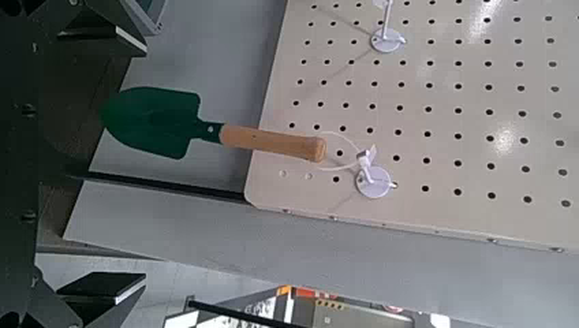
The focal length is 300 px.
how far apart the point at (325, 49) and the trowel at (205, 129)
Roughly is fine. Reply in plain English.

From the point at (325, 49) to the trowel at (205, 129) it is 190 mm.

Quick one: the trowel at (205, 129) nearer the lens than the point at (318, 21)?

Yes

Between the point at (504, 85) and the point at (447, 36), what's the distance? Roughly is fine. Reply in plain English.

A straight line from the point at (504, 85) to the point at (447, 36) would be 84 mm long.

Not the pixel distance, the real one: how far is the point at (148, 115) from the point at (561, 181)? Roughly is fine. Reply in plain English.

From the point at (148, 115) to the point at (561, 181) it is 382 mm.

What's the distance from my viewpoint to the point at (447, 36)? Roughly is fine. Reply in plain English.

The point at (447, 36) is at a depth of 334 mm.

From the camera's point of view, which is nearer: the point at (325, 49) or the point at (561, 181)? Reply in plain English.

Between the point at (325, 49) and the point at (561, 181), the one more in the foreground is the point at (561, 181).

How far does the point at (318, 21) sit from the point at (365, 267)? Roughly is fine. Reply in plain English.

The estimated distance from the point at (318, 21) to the point at (365, 267) is 304 mm.

